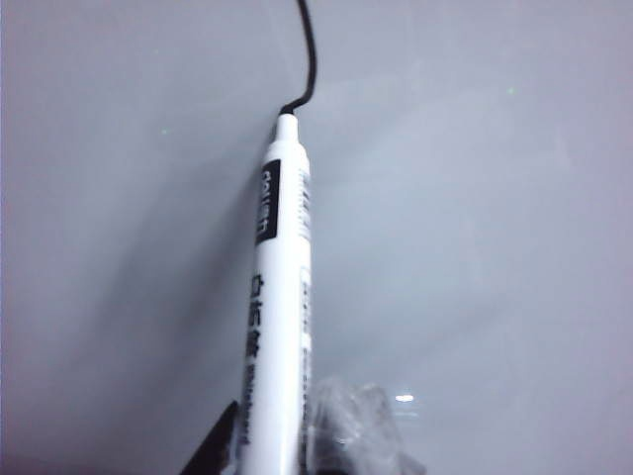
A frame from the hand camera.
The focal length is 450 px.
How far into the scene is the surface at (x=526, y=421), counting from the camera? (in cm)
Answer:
22.7 centimetres
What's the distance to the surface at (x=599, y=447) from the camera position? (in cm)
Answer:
23.1 centimetres
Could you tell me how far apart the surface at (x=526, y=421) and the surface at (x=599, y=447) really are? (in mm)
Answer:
43 millimetres
